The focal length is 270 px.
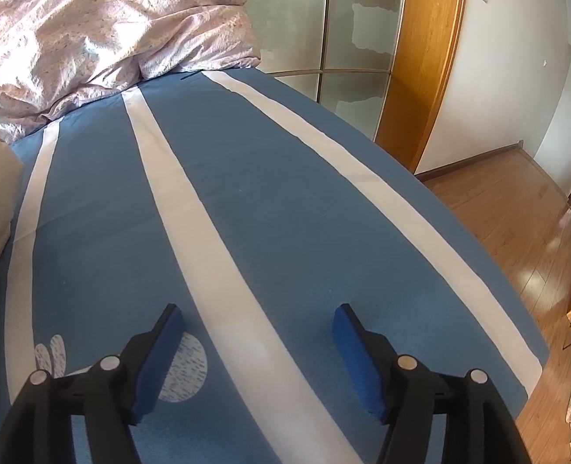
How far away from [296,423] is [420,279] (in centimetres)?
10.4

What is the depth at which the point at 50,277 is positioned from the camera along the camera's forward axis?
0.120m

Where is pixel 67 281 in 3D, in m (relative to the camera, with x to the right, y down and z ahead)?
(-0.131, 0.029, 0.121)

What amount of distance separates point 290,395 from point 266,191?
0.414 feet

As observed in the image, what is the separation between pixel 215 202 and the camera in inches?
6.67

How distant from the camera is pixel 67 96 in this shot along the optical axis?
0.280 meters

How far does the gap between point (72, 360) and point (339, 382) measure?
0.438ft

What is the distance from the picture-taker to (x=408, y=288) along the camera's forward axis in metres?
0.139

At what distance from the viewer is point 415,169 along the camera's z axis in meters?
1.262

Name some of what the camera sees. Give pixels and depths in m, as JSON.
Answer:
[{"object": "blue white-striped bedsheet", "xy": [260, 203], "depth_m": 0.172}]

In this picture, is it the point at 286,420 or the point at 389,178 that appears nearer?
the point at 286,420

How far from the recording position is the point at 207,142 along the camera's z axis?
0.715ft

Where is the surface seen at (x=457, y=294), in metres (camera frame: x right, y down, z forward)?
(0.107, 0.037, 0.138)

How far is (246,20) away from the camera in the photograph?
364 millimetres

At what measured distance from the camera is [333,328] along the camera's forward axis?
0.119 metres

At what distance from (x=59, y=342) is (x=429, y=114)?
4.333 ft

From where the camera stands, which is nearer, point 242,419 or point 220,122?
point 242,419
